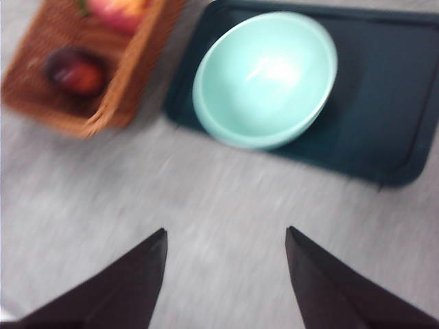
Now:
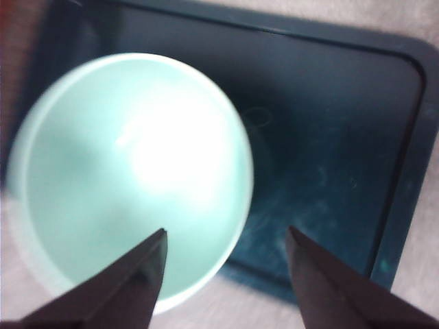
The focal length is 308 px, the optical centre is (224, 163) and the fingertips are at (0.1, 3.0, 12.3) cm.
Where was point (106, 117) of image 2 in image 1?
[240, 61]
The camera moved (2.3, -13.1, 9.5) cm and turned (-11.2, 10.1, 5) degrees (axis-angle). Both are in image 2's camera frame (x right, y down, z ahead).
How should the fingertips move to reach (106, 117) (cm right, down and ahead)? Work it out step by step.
In image 1: (240, 61)
Lens distortion: small
With the camera's turn undone = (240, 61) rotated by (11.2, -10.1, -5) degrees = (172, -12)
Parallax in y = -12 − 117 = -129 px
Pixels from centre = -12 − 163 = -175 px
Depth = (focal length × move down − pixels from centre × move ahead) / parallax = (308 × (-13.1) − (-175) × 9.5) / (-129) = (-4034.8 − (-1662.5)) / (-129) = -2372.3 / (-129) = 18.4 cm
Right of the camera = (x − centre x) × depth / focal length = (106 − 224) × 18.4 / 308 = -7.0 cm
Down from the camera = (y − centre y) × depth / focal length = (117 − 163) × 18.4 / 308 = -2.7 cm
Offset = (right, down, depth) − fingertips = (-7.0, -2.7, 18.4) − (0.1, 3.0, 12.3) = (-7.1, -5.7, 6.1) cm
Between the fingers? no
